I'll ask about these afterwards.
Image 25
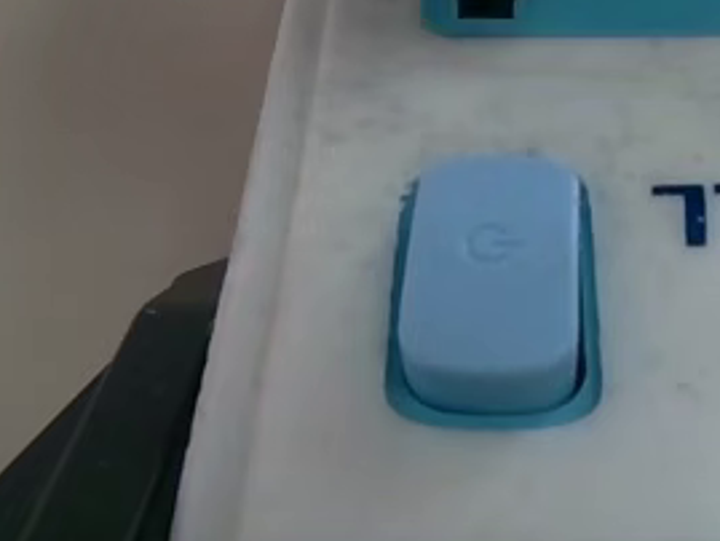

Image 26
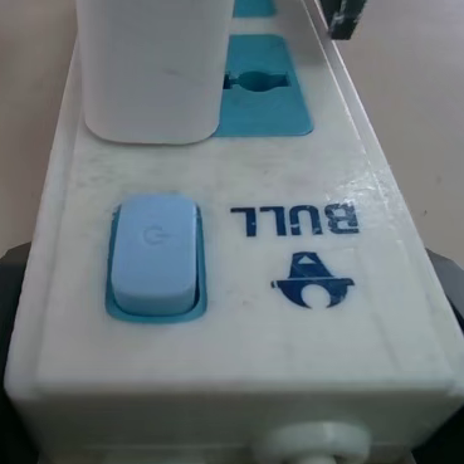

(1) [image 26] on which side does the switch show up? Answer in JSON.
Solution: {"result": "left"}
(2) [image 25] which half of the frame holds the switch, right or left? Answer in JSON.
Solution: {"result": "right"}
